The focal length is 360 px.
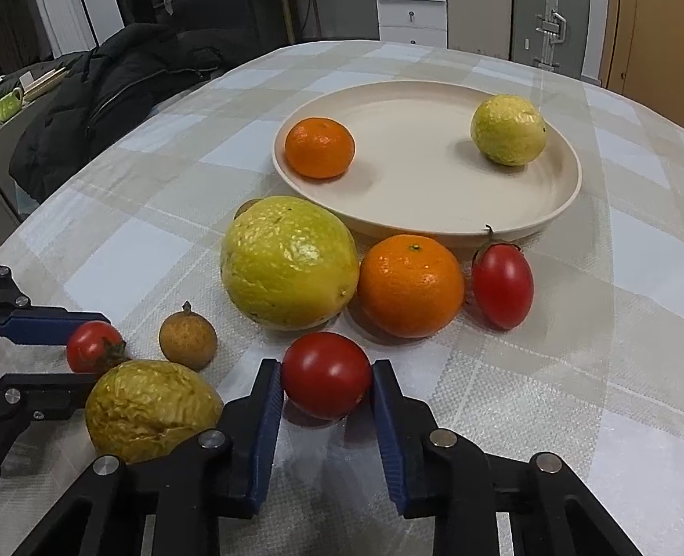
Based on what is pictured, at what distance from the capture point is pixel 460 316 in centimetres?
16.4

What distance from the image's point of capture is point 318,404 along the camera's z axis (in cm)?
11.1

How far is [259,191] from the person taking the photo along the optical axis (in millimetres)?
246

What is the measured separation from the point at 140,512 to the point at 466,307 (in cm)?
15.7

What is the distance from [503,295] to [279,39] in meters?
2.657

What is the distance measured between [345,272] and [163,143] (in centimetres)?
31.7

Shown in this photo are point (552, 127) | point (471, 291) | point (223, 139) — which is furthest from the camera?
point (223, 139)

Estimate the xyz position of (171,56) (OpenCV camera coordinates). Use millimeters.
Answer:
(-418, -560, 689)

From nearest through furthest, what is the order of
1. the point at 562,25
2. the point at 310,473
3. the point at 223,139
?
the point at 310,473 → the point at 223,139 → the point at 562,25

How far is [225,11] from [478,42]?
1.632 metres

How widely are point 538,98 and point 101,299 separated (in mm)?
476

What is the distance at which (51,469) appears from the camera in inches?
4.64

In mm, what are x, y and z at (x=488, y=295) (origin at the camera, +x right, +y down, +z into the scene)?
(64, 7, 147)

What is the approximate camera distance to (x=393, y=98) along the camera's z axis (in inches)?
11.89

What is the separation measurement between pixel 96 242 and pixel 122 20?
3.333m

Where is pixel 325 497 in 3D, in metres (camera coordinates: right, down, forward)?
(-0.006, 0.083, 0.117)

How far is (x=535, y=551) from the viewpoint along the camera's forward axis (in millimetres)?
48

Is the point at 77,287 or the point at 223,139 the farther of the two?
the point at 223,139

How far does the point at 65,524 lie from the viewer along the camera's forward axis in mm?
42

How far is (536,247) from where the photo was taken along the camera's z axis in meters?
0.188

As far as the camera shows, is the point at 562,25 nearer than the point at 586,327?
No

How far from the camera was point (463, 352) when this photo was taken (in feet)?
0.499
